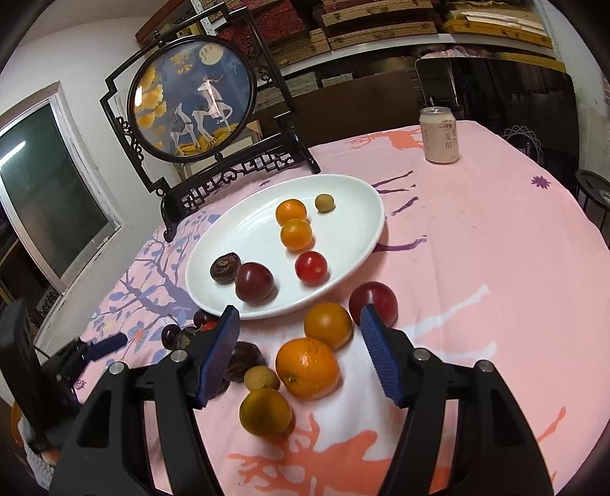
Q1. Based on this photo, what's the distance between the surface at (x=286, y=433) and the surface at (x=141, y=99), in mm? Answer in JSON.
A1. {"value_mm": 623}

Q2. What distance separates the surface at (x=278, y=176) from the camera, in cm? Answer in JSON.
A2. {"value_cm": 51}

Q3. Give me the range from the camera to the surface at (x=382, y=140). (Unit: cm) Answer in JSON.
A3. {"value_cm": 48}

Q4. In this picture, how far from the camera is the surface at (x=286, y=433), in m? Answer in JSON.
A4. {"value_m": 0.13}

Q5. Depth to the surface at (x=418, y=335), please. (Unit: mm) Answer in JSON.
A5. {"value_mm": 149}

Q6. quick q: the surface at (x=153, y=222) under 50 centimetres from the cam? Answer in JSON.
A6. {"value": false}

